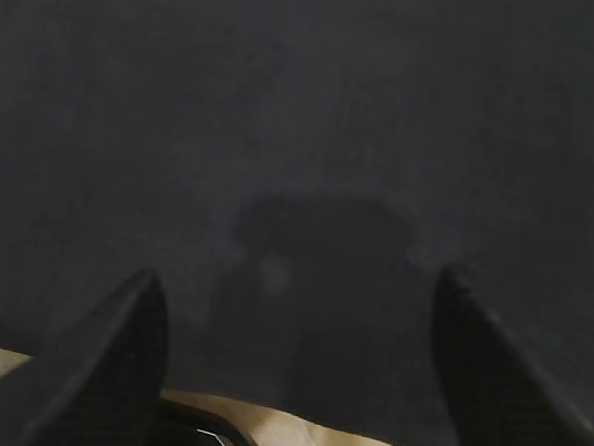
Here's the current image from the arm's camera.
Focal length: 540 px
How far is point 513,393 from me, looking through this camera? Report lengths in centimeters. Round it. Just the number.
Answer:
8
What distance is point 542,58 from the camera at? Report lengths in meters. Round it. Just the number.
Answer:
0.25
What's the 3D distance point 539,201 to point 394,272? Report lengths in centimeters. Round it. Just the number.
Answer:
7
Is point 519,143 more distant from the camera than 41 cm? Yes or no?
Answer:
No.
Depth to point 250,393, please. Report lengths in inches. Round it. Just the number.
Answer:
8
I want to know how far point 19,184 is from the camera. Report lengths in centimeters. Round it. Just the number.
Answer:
25
